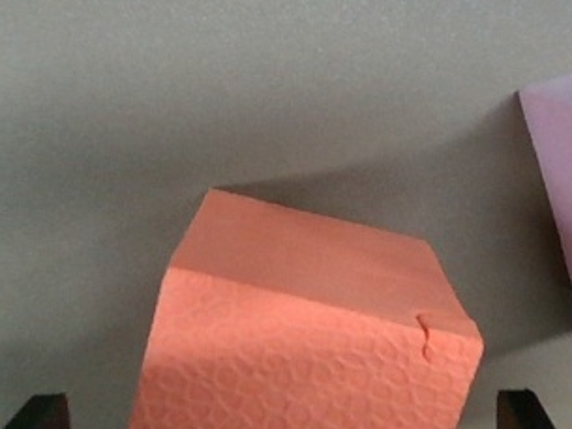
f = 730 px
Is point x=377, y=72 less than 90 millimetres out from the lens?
no
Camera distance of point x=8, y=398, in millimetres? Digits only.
205
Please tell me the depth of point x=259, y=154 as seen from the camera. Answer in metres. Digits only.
0.185
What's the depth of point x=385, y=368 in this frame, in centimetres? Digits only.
13.2
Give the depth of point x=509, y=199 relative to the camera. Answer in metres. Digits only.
0.186
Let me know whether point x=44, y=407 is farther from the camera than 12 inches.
no
